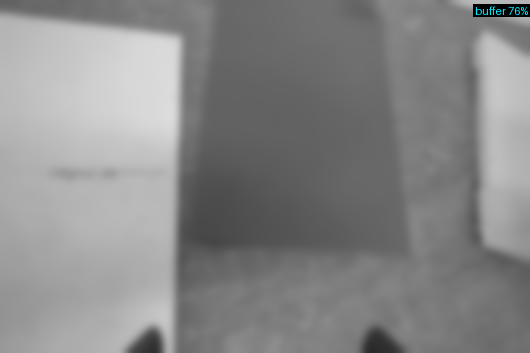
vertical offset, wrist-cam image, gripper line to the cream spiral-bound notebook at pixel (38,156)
Should be 2.6 cm up.
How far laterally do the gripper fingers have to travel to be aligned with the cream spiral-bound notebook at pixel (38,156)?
Estimate: 15.7 cm left.
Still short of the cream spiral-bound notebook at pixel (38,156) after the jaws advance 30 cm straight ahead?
no
